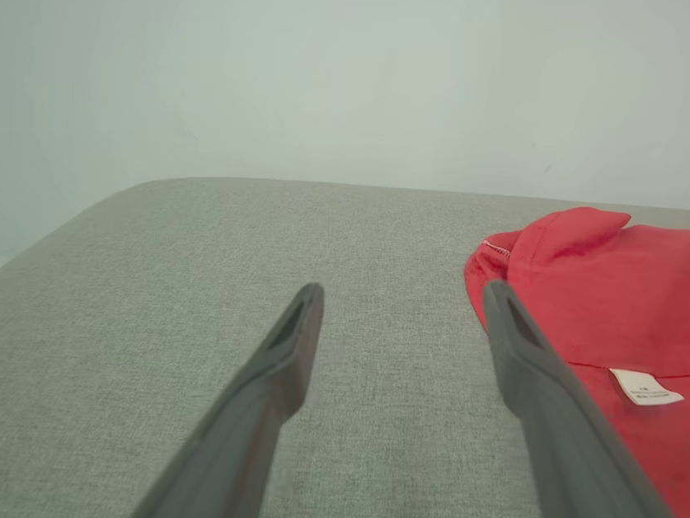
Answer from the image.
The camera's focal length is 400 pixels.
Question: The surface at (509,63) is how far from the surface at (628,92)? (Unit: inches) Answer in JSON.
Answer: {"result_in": 7.5}

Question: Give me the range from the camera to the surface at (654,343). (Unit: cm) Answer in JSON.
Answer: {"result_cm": 22.3}

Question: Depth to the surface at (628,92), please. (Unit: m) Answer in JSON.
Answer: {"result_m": 0.555}

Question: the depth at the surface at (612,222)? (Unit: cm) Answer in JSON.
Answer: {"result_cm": 30.6}

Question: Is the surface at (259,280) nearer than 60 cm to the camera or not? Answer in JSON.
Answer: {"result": true}

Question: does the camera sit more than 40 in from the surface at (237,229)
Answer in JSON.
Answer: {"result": false}

